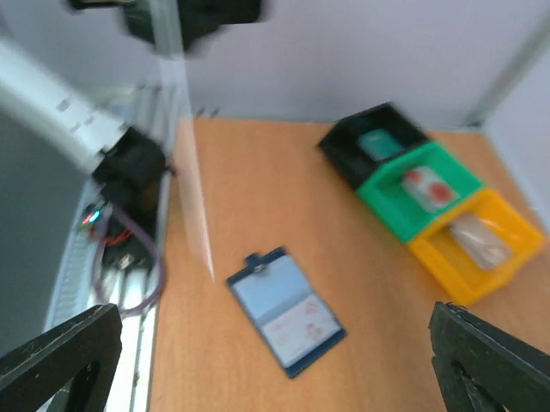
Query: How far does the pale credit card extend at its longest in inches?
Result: Somewhere around 3.7 in.
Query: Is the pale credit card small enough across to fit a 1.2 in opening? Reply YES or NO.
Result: NO.
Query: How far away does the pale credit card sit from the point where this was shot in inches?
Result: About 18.1 in.
